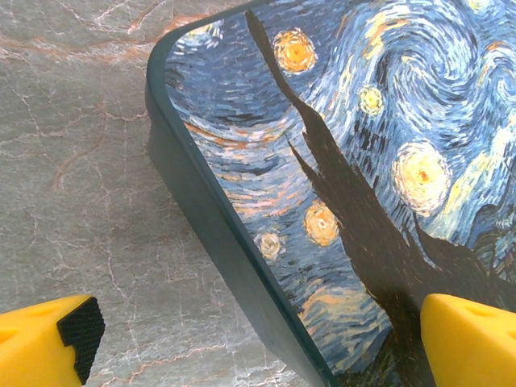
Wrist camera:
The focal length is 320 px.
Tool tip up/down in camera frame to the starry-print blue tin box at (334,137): Up.
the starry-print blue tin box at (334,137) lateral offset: 2.1 cm to the right.
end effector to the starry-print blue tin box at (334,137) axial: 1.7 cm.
